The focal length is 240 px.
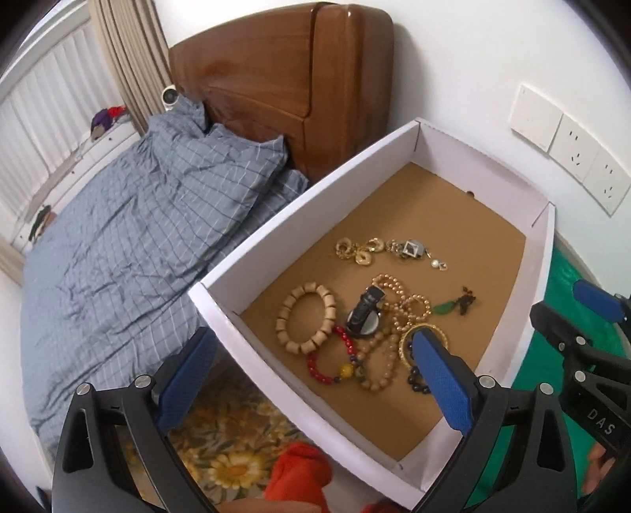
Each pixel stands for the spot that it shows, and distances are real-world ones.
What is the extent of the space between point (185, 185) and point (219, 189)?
250 mm

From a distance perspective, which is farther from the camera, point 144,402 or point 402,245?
point 402,245

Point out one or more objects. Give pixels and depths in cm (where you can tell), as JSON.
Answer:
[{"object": "white box", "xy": [276, 221], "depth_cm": 27.2}, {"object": "red bead bracelet", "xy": [329, 361]}, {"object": "black watch", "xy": [365, 314], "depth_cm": 25.1}, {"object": "green pendant", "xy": [446, 307], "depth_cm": 29.1}, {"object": "wooden bead bracelet", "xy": [306, 322]}, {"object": "blue checked duvet", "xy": [138, 237], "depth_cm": 79.8}]

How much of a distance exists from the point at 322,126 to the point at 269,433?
1.072m

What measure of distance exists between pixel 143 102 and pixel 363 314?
8.909 feet

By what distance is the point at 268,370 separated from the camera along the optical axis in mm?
185

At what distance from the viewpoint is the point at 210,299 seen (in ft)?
0.743

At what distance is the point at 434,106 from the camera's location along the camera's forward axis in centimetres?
37.7

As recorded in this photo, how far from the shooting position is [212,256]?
681mm

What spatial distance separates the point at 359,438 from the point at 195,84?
1.621 metres

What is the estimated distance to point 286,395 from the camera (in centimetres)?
17.3

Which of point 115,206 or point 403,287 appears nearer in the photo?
point 403,287

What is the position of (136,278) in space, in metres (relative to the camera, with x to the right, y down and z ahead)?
(-0.629, 0.061, 0.697)

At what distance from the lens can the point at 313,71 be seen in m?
0.391

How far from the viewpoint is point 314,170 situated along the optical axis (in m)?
0.625

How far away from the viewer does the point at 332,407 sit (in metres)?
0.248

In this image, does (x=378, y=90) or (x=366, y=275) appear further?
(x=378, y=90)

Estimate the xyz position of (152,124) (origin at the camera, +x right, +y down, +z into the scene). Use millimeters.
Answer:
(-1063, -901, 1157)
